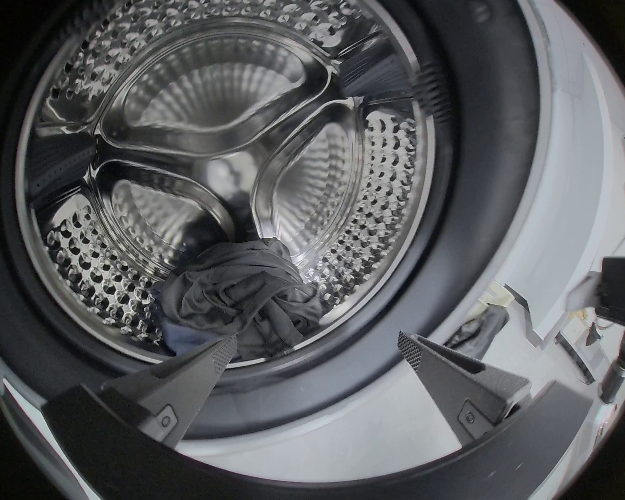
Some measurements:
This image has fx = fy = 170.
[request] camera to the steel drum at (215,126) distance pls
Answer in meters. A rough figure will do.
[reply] ~0.20 m
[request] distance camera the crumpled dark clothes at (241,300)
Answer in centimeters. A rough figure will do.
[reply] ~18 cm
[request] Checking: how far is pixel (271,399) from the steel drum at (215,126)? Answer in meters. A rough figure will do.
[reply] ~0.35 m
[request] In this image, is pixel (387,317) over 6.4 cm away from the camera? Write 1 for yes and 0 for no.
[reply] 1
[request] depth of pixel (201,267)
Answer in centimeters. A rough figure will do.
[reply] ~19 cm
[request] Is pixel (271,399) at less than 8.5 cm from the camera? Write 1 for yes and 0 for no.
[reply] 0
